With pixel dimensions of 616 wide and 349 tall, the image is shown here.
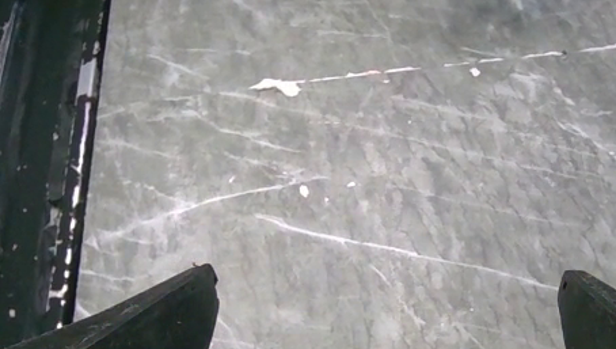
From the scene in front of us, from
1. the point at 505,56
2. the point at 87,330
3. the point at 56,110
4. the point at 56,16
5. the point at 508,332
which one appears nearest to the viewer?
the point at 87,330

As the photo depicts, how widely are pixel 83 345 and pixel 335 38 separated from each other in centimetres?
35.2

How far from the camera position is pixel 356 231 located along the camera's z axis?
0.348m

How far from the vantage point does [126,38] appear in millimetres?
452

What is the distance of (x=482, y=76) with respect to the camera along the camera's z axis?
39.0cm

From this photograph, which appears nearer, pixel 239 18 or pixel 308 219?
pixel 308 219

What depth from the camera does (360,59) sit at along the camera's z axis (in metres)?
0.413

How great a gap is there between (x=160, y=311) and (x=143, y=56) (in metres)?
0.345

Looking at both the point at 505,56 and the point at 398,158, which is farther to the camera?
the point at 505,56

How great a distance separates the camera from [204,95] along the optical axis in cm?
41.6

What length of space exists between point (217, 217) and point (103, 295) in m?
0.076

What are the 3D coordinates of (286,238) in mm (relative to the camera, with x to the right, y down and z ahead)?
(-11, 38, 353)

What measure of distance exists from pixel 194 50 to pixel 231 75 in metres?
0.036

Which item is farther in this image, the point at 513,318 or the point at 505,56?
the point at 505,56

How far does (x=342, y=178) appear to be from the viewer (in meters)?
0.367

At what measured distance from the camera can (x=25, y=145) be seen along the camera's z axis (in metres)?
0.414

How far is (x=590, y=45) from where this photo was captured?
0.390m

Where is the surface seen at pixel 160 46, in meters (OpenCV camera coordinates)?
(-0.101, -0.089, 0.443)

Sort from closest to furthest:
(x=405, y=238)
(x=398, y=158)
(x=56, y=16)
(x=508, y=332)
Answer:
1. (x=508, y=332)
2. (x=405, y=238)
3. (x=398, y=158)
4. (x=56, y=16)

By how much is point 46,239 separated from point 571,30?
368mm

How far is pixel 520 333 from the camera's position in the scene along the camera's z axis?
0.302 meters

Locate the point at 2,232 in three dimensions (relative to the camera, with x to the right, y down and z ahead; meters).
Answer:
(-0.180, 0.036, 0.382)

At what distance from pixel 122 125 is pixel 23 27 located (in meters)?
0.123
